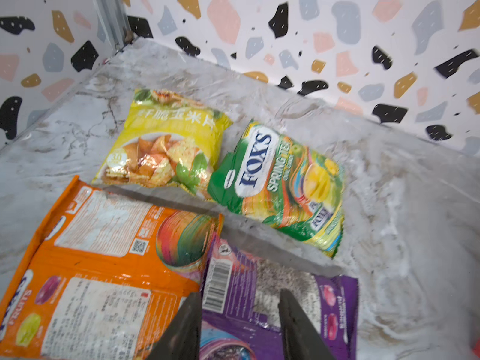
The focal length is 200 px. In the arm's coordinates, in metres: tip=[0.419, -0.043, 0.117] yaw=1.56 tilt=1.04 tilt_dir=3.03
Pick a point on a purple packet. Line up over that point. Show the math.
Purple packet: pixel (244, 280)
Spot straight below the gripper: (229, 308)
Gap right in the picture ≈ 0.012 m
Gap up in the picture ≈ 0.018 m
Picture right, in the arm's axes = (cos(yaw), sin(yaw)) = (cos(1.56), sin(1.56)) = (0.011, 1.000)
Picture up, in the arm's axes = (-sin(yaw), cos(yaw)) = (-1.000, 0.011)
Move = gap right × picture right + gap up × picture up = 0.012 × (0.011, 1.000) + 0.018 × (-1.000, 0.011) = (-0.018, 0.012) m
Goal = tip + move = (0.419, -0.043) + (-0.018, 0.012) = (0.401, -0.031) m
Distance to move = √((-0.018)² + 0.012²) = 0.022 m
Lined up already (within 0.02 m)? 0.022 ≥ 0.02, so no
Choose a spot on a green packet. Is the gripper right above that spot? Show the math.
Green packet: pixel (276, 183)
Spot straight below the gripper: (229, 308)
Gap right in the picture ≈ 0.049 m
Gap up in the picture ≈ 0.110 m
Picture right, in the arm's axes = (cos(yaw), sin(yaw)) = (cos(1.56), sin(1.56)) = (0.011, 1.000)
Picture up, in the arm's axes = (-sin(yaw), cos(yaw)) = (-1.000, 0.011)
Move = gap right × picture right + gap up × picture up = 0.049 × (0.011, 1.000) + 0.110 × (-1.000, 0.011) = (-0.109, 0.050) m
Goal = tip + move = (0.419, -0.043) + (-0.109, 0.050) = (0.310, 0.007) m
Distance to move = √((-0.109)² + 0.050²) = 0.120 m
Lined up (within 0.02 m)? 0.120 ≥ 0.02, so no
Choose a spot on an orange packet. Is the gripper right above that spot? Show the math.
Orange packet: pixel (110, 269)
Spot straight below the gripper: (229, 308)
Gap right in the picture ≈ -0.090 m
Gap up in the picture ≈ 0.025 m
Picture right, in the arm's axes = (cos(yaw), sin(yaw)) = (cos(1.56), sin(1.56)) = (0.011, 1.000)
Picture up, in the arm's axes = (-sin(yaw), cos(yaw)) = (-1.000, 0.011)
Move = gap right × picture right + gap up × picture up = -0.090 × (0.011, 1.000) + 0.025 × (-1.000, 0.011) = (-0.026, -0.090) m
Goal = tip + move = (0.419, -0.043) + (-0.026, -0.090) = (0.393, -0.133) m
Distance to move = √((-0.026)² + (-0.090)²) = 0.094 m
Lined up (within 0.02 m)? 0.094 ≥ 0.02, so no
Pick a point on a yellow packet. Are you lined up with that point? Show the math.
Yellow packet: pixel (164, 151)
Spot straight below the gripper: (229, 308)
Gap right in the picture ≈ -0.069 m
Gap up in the picture ≈ 0.130 m
Picture right, in the arm's axes = (cos(yaw), sin(yaw)) = (cos(1.56), sin(1.56)) = (0.011, 1.000)
Picture up, in the arm's axes = (-sin(yaw), cos(yaw)) = (-1.000, 0.011)
Move = gap right × picture right + gap up × picture up = -0.069 × (0.011, 1.000) + 0.130 × (-1.000, 0.011) = (-0.131, -0.068) m
Goal = tip + move = (0.419, -0.043) + (-0.131, -0.068) = (0.288, -0.111) m
Distance to move = √((-0.131)² + (-0.068)²) = 0.148 m
Lined up (within 0.02 m)? 0.148 ≥ 0.02, so no
